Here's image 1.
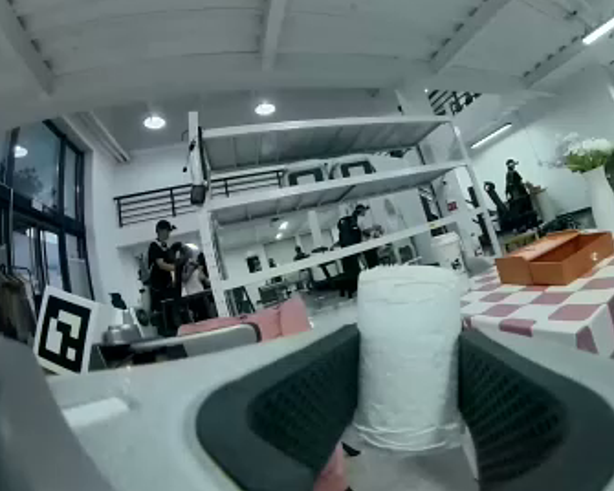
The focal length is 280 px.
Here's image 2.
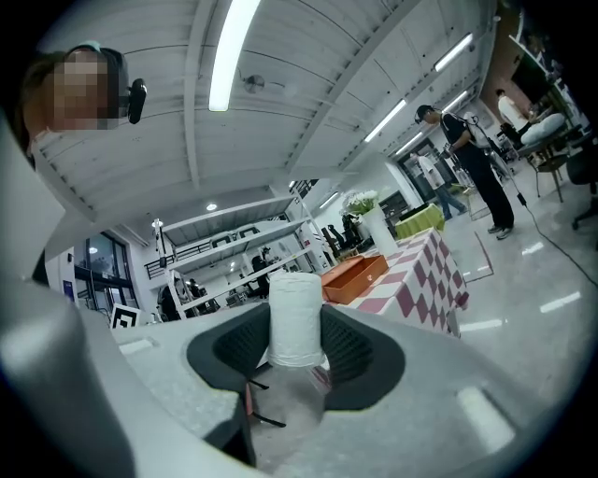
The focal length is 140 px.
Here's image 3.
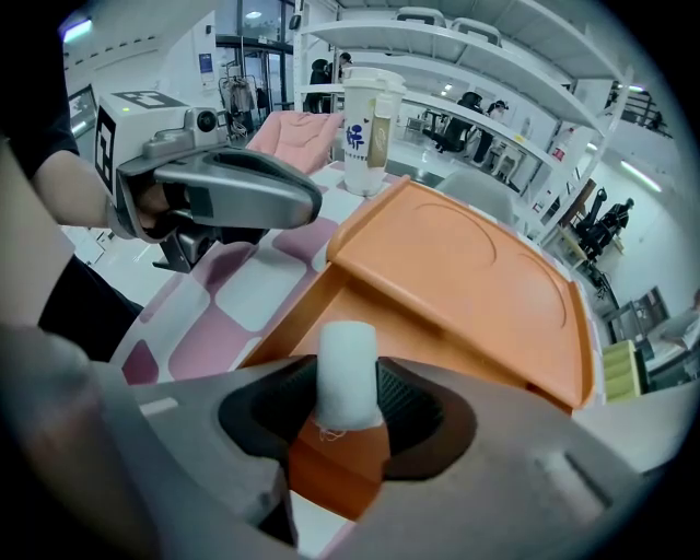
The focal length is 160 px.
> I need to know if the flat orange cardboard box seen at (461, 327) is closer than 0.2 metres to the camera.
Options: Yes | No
Yes
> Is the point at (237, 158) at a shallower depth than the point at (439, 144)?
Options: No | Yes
Yes
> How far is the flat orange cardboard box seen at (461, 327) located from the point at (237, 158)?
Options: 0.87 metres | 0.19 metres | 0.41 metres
0.19 metres
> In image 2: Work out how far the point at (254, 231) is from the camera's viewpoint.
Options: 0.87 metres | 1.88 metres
1.88 metres
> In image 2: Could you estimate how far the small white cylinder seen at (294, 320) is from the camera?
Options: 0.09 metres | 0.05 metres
0.09 metres
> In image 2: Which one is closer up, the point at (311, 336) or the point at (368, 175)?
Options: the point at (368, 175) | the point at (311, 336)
the point at (311, 336)
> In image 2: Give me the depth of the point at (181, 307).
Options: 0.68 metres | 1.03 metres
1.03 metres
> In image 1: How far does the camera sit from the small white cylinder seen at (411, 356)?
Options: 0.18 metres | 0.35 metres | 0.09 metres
0.09 metres
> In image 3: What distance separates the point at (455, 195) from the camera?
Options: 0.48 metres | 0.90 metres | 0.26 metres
0.48 metres
